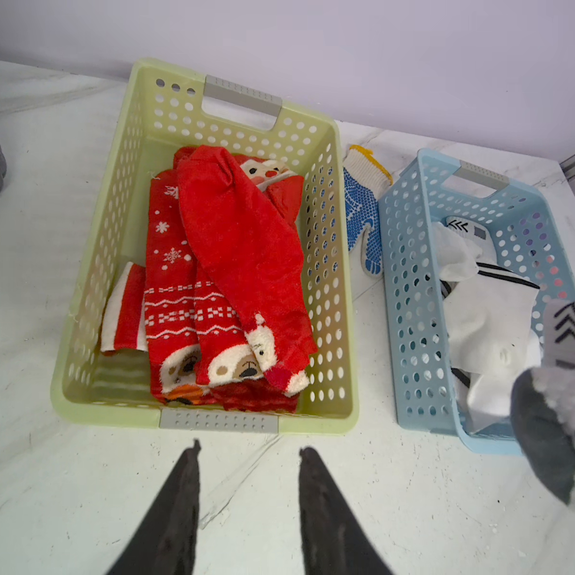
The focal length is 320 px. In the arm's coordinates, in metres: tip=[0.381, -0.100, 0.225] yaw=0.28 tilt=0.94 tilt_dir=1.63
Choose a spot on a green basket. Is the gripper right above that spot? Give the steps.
Green basket: at (219, 420)
Where the gripper would land: (183, 452)
Error right in the picture ≈ 0.013 m
Error up in the picture ≈ 0.018 m
Picture right, in the arm's axes = (cos(yaw), sin(yaw)) = (cos(0.28), sin(0.28)) = (0.961, 0.276)
Picture up, in the arm's axes = (-sin(yaw), cos(yaw)) = (-0.276, 0.961)
Move = error right × picture right + error up × picture up = 0.013 × (0.961, 0.276) + 0.018 × (-0.276, 0.961) = (0.008, 0.021) m
Goal = tip + move = (0.381, -0.100) + (0.008, 0.021) = (0.389, -0.079) m
Length of the move = √(0.008² + 0.021²) = 0.022 m
Lined up (within 0.02 m)? 0.022 ≥ 0.02, so no
